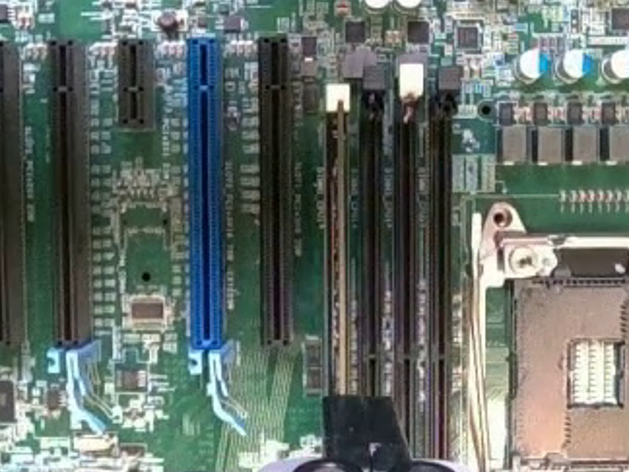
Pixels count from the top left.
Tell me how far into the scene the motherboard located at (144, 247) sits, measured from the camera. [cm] 23.1
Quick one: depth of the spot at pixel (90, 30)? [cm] 22.7
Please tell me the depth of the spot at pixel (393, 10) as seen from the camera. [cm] 22.8
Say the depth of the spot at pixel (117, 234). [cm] 23.1
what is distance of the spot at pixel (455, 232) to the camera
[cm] 23.1
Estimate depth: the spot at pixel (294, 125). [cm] 22.9
